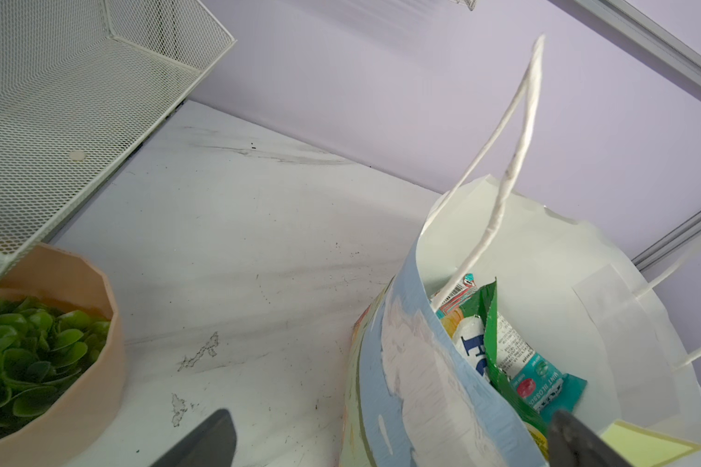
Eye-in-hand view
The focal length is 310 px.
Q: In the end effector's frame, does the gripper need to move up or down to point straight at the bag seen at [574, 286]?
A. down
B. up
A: A. down
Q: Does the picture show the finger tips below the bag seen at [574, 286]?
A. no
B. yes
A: B. yes
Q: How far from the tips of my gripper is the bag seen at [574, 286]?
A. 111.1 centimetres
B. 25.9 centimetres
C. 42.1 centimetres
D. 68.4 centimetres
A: B. 25.9 centimetres
